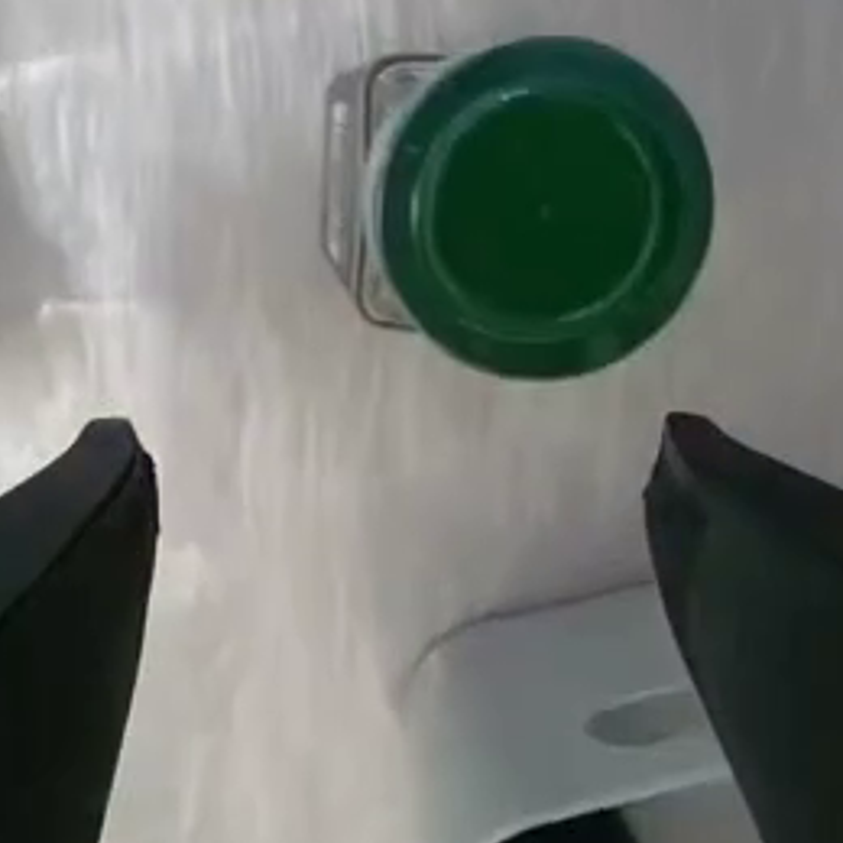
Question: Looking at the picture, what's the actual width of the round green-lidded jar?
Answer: 4.2 cm

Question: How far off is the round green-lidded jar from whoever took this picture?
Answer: 12.5 cm

